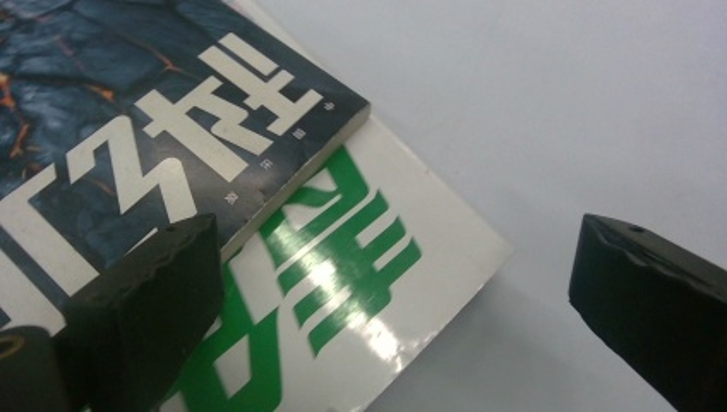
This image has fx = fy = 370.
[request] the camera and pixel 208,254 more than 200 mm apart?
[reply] No
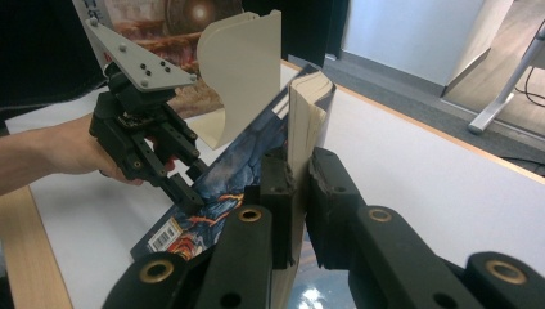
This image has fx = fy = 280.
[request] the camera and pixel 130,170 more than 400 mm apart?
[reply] No
